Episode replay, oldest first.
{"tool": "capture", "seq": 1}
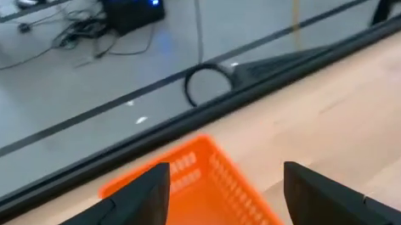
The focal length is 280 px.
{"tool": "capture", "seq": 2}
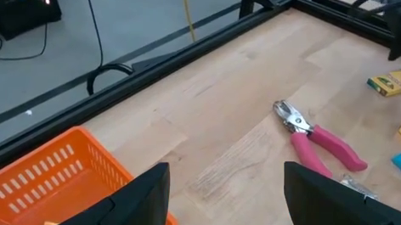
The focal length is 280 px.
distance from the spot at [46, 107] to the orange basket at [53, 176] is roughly 57.7 in
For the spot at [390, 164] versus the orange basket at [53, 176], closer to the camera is the orange basket at [53, 176].
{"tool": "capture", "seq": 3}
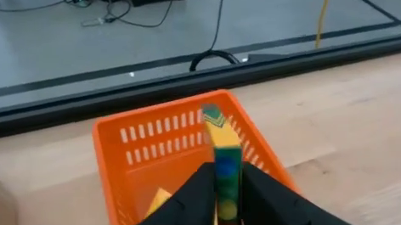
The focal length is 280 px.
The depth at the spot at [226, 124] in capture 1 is 13.7 in.
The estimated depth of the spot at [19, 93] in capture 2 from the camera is 64.0 in.
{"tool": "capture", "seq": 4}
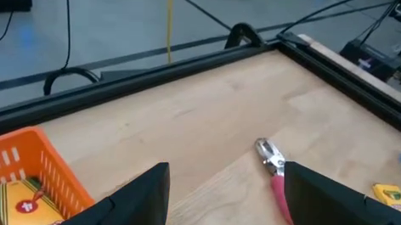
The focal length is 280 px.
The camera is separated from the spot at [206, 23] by 111.5 in.
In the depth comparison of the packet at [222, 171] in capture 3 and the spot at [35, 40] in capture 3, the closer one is the packet at [222, 171] in capture 3.
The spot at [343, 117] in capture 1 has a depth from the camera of 13.2 in.
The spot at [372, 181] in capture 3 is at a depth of 9.7 in.
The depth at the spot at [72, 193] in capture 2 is 11.3 in.
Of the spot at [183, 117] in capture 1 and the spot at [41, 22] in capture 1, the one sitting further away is the spot at [41, 22] in capture 1.
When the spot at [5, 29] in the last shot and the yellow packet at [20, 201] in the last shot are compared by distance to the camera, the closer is the yellow packet at [20, 201] in the last shot.
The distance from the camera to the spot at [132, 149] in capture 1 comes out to 12.2 in.
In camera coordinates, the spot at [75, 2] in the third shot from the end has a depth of 96.5 in.
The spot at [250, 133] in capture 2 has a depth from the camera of 14.1 in.
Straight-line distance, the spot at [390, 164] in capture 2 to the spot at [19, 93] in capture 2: 72.8 in.
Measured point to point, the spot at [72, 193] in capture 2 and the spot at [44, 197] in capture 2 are 1.1 in apart.
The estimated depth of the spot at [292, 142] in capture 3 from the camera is 10.6 in.
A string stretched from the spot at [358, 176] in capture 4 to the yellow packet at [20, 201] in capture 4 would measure 15.6 in.
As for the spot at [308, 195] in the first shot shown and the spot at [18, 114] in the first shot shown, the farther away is the spot at [18, 114] in the first shot shown.
